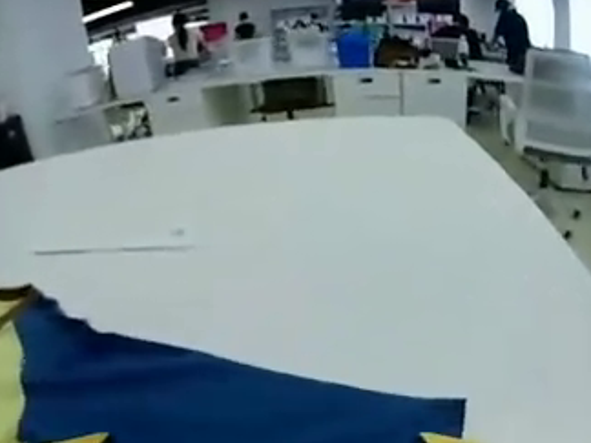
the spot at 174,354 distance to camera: 283 millimetres
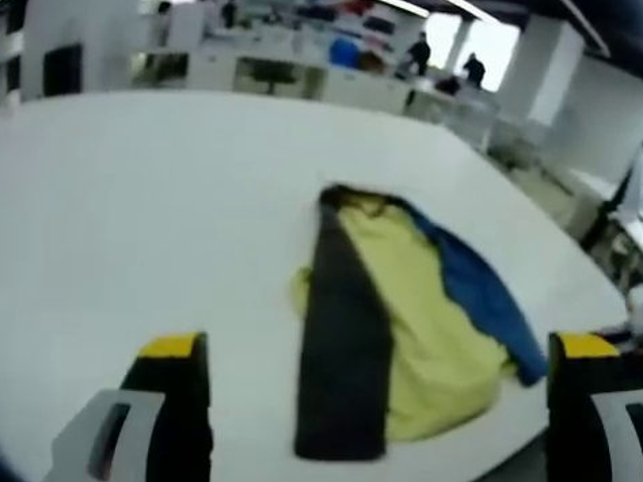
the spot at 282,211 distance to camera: 496 millimetres
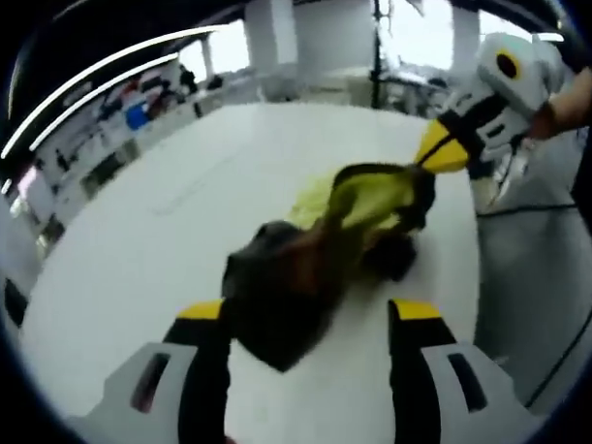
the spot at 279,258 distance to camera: 162 millimetres
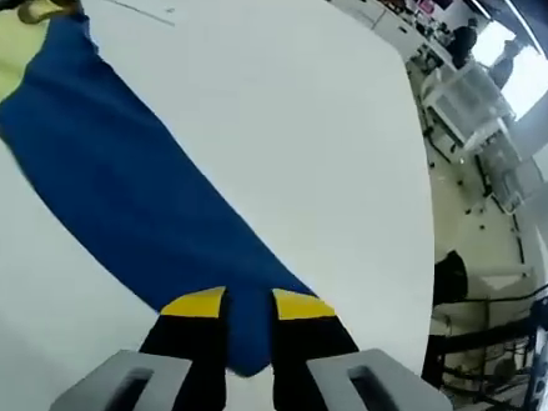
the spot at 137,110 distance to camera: 201 millimetres
